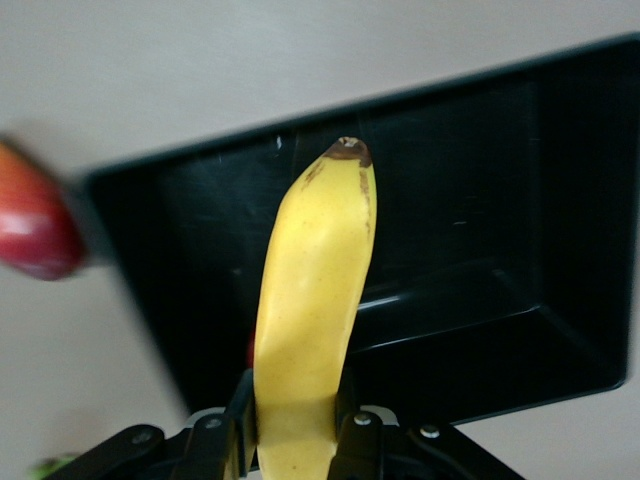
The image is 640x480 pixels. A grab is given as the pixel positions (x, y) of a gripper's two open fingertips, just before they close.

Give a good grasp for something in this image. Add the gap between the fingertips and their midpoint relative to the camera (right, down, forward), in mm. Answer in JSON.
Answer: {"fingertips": [[143, 131], [165, 177]], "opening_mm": 30, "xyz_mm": [-104, -55, 239]}

